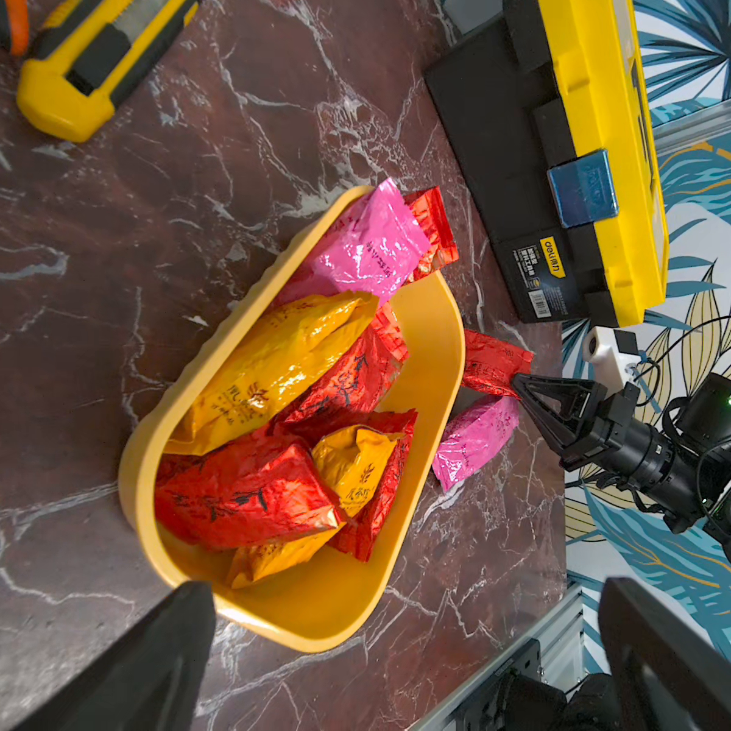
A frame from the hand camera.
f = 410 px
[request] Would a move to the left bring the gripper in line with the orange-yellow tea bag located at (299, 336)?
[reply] Yes.
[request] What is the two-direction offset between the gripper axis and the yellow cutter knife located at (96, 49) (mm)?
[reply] Left 143 mm, up 124 mm.
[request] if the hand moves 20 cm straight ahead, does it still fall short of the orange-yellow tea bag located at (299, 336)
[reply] No.
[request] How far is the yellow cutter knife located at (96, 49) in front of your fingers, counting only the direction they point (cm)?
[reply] 16.9 cm.
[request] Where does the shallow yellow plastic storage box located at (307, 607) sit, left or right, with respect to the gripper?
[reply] Left.
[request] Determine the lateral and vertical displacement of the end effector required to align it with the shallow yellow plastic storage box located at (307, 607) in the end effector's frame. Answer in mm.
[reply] Left 56 mm, down 135 mm.
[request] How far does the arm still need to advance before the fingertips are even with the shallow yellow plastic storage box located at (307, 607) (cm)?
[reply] 8.8 cm.
